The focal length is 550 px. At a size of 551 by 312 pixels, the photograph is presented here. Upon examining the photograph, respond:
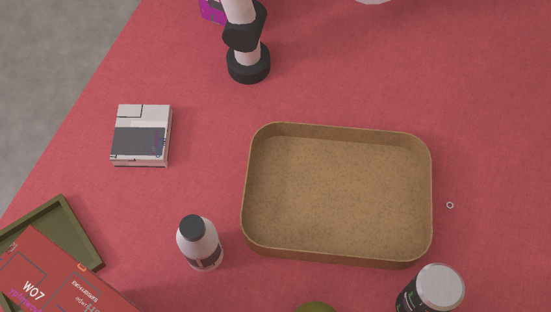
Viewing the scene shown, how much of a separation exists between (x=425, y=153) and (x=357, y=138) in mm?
100

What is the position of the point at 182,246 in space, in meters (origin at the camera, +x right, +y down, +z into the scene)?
(-0.113, 0.109, 0.665)

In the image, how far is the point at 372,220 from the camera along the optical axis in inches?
30.19

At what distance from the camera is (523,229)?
761mm

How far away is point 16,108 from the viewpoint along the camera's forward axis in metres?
1.593

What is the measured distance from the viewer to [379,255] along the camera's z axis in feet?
2.446

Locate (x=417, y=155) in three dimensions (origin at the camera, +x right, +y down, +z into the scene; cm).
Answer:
(20.9, 0.0, 80.6)

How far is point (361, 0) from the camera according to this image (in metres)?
0.788

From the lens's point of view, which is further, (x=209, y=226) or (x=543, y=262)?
(x=543, y=262)

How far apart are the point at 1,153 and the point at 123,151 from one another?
91.7cm

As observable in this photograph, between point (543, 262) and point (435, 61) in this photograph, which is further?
point (435, 61)

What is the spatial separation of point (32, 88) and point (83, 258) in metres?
1.041

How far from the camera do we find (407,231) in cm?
76.0

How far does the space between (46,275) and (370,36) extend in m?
0.642

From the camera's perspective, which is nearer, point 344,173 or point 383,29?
point 344,173

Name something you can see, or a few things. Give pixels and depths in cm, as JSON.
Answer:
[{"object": "tray", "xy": [338, 195], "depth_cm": 78.4}, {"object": "bottle", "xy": [199, 243], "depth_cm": 65.6}, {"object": "can", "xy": [432, 290], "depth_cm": 59.4}, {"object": "box", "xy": [141, 136], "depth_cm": 80.1}]

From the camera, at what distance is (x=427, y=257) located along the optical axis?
746 millimetres

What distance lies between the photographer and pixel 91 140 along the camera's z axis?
833mm
